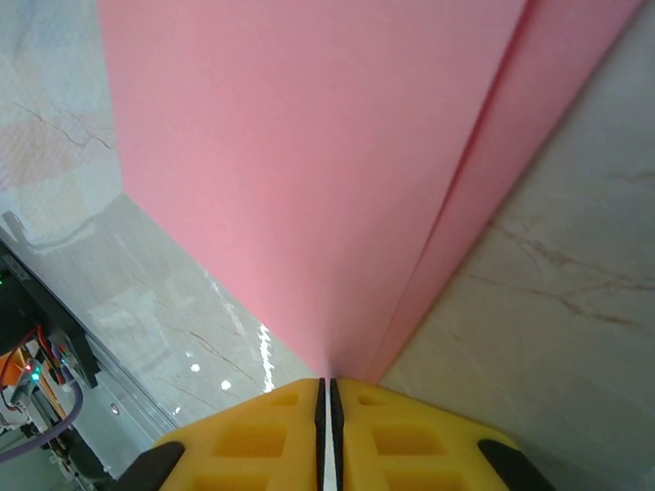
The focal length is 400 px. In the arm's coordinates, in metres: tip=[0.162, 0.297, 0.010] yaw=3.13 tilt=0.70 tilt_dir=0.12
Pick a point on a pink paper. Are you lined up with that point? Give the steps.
Pink paper: at (565, 36)
Going straight down, the gripper lands at: (336, 390)
Offset right in the picture ≈ 0.029 m
Offset up in the picture ≈ 0.075 m
Picture right, in the arm's axes = (cos(yaw), sin(yaw)) = (cos(3.13), sin(3.13)) = (-1.000, 0.012)
Picture up, in the arm's axes = (-sin(yaw), cos(yaw)) = (-0.012, -1.000)
Move = offset right · picture right + offset up · picture up = 0.029 · (-1.000, 0.012) + 0.075 · (-0.012, -1.000) = (-0.030, -0.075) m
Goal = tip + move = (0.162, 0.297) + (-0.030, -0.075) = (0.132, 0.222) m
Distance to move = √((-0.030)² + (-0.075)²) = 0.081 m
Lined up (within 0.02 m)? 0.081 ≥ 0.02, so no
